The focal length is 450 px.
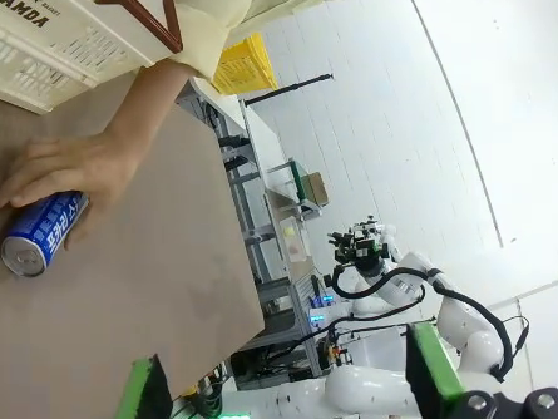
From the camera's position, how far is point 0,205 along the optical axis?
0.390m

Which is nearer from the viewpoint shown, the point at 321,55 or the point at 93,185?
the point at 93,185

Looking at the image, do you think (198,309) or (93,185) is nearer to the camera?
(93,185)

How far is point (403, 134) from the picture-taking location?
163.43 inches

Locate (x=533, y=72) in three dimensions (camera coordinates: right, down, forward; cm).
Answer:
(252.0, -135.1, 387.7)

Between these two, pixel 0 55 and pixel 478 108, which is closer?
pixel 0 55

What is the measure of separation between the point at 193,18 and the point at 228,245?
2.118 ft

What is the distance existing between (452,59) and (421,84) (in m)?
0.410

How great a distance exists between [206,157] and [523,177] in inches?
146.42

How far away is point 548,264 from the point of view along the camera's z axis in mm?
3808

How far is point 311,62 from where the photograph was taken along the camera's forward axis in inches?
171.38

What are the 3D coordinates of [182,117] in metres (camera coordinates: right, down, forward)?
(-0.236, -0.227, 1.085)

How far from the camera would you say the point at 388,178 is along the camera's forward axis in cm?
416.4

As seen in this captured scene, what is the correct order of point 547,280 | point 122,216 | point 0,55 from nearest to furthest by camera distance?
point 0,55 < point 122,216 < point 547,280

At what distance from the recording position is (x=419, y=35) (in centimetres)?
412.4

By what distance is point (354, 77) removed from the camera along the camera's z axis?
4.257 m

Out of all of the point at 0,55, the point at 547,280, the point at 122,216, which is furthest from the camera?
the point at 547,280

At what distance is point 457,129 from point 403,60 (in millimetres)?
844

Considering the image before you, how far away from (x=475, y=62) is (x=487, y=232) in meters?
1.645

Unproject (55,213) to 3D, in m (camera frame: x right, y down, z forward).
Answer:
(-0.221, 0.004, 0.414)

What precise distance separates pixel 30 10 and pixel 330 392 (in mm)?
896

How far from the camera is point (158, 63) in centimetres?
52.7

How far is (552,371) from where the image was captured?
3.693m
